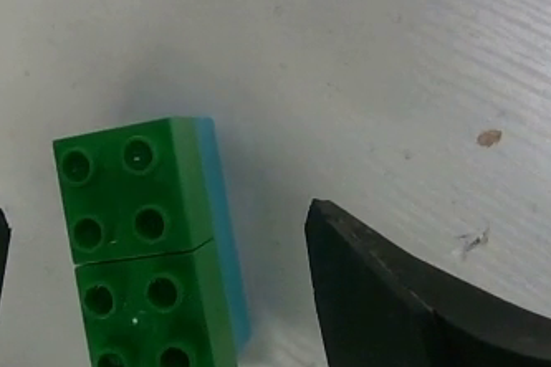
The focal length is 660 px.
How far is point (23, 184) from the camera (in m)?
0.206
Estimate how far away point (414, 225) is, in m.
0.171
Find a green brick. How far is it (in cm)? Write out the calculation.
Location: (154, 311)
Opposite edges: (91, 357), (230, 332)
Span in pixels = √((230 − 91)² + (357 − 332)²) = 141 px
True span ≈ 3.4 cm
Depth = focal length × true span / span in pixels = 660 × 3.4 / 141 = 15.9 cm
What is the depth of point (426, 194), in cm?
17.0
